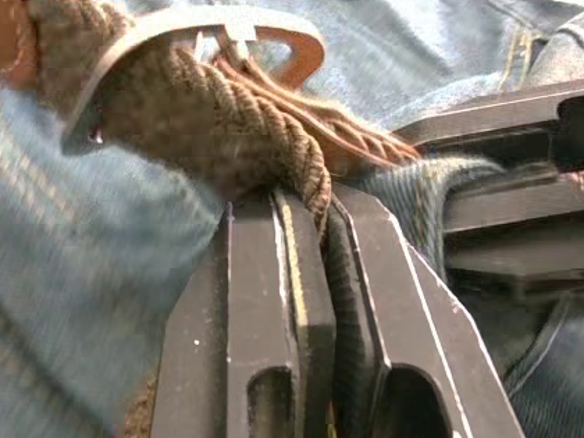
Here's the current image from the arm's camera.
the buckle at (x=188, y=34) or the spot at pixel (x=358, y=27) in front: The buckle at (x=188, y=34).
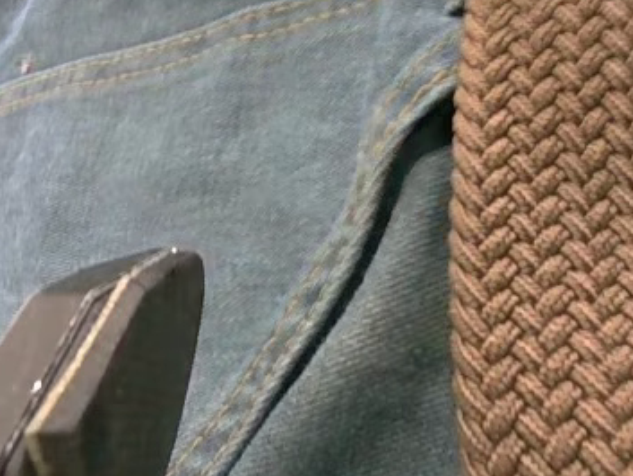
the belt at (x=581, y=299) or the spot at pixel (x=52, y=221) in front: The belt at (x=581, y=299).
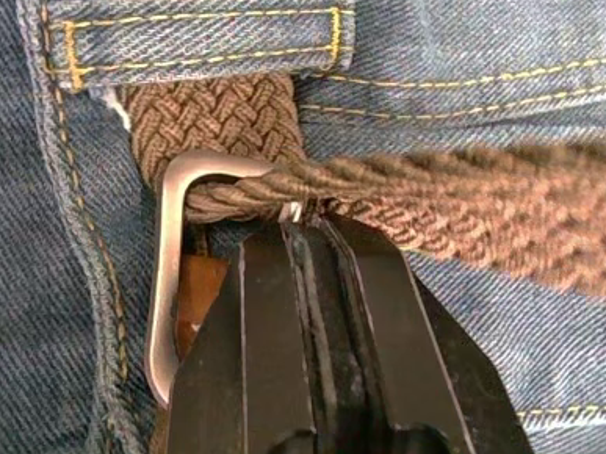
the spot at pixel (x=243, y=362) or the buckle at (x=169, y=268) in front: The spot at pixel (x=243, y=362).
